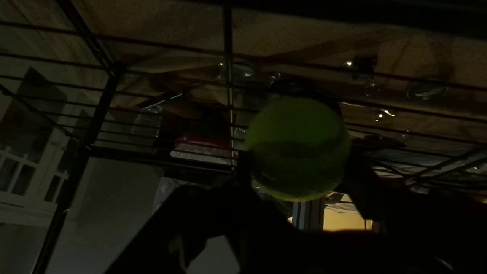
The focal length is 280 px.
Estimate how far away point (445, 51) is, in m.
0.290
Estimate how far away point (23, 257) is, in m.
2.056
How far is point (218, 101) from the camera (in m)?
0.463
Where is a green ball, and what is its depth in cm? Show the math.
Position in the image: (298, 148)
Edge pixels: (282, 200), (309, 98)
Apparent size = √((309 − 282)² + (200 − 98)²) = 106 px
True size ≈ 6.2 cm
Distance from the camera = focal length × true size / apparent size = 280 × 6.2 / 106 = 16.4 cm
